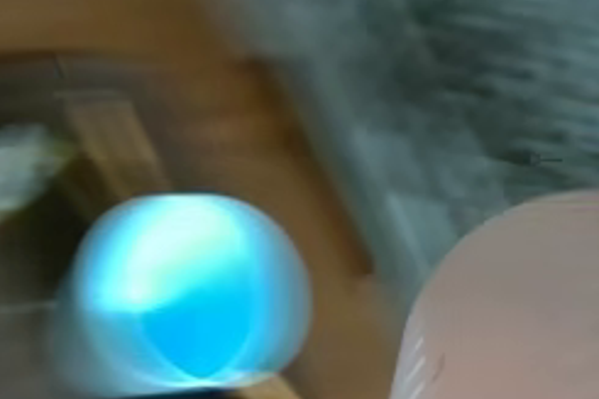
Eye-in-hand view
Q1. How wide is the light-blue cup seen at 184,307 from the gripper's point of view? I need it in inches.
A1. 3.0

